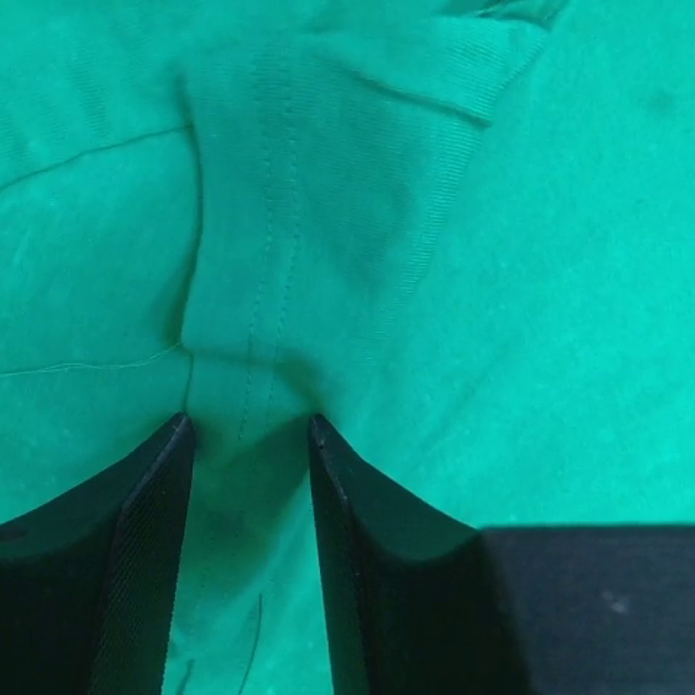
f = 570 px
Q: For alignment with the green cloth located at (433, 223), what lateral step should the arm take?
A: Compared with the fingertips, the green cloth sits off to the side by 48 mm right.
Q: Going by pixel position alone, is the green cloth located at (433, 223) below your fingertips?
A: No.
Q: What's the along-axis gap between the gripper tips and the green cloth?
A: The fingertips would draw level with the green cloth after a forward move of 39 mm.
